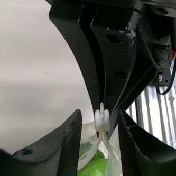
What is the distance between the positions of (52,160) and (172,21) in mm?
99

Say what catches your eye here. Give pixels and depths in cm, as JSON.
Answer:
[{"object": "slider", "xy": [102, 119], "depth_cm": 14.8}]

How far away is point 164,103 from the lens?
1.490ft

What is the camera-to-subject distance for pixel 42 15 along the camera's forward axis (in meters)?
0.478

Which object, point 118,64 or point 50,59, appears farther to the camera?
point 50,59

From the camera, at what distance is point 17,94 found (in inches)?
15.93

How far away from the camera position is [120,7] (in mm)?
94

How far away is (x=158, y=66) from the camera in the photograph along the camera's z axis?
0.570ft

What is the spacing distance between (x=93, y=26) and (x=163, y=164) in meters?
0.071

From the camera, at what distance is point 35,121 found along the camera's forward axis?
15.47 inches

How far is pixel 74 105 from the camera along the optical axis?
417 mm

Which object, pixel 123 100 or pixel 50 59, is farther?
pixel 50 59

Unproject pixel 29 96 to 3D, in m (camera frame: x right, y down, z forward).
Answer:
(-0.113, 0.015, 0.408)

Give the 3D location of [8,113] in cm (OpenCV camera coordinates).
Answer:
(-14.7, 4.6, 39.0)

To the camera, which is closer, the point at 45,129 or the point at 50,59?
the point at 45,129

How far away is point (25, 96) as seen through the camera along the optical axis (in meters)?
0.406

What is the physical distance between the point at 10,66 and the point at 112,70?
34.3cm

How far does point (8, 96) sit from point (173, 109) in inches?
13.66
